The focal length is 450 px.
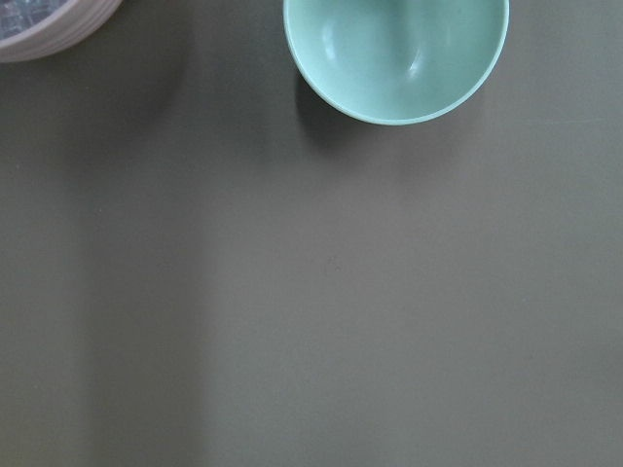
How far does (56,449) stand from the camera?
344 millimetres

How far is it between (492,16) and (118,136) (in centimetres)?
26.5

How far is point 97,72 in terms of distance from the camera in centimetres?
32.2

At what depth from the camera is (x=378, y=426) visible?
0.35 metres

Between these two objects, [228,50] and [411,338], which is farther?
[411,338]

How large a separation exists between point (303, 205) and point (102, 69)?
0.17m

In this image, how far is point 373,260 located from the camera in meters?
0.34

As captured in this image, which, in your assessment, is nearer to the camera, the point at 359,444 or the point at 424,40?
the point at 424,40

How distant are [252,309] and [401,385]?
0.424ft

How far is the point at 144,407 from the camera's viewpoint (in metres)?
0.34

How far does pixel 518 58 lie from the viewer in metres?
0.33

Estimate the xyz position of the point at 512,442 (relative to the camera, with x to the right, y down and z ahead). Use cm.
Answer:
(15.8, 16.6, 35.5)

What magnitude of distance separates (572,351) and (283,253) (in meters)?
0.24

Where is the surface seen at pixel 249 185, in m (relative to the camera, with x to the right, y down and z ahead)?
(-0.047, -0.035, 0.332)

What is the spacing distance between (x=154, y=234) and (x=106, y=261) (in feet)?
0.13

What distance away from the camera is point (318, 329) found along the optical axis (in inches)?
13.49

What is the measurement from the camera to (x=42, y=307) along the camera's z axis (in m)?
0.34

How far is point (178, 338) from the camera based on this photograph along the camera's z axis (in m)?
0.34

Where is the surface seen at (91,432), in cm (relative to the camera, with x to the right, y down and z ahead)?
(-16.9, 15.4, 34.4)

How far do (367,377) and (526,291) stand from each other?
13.9cm
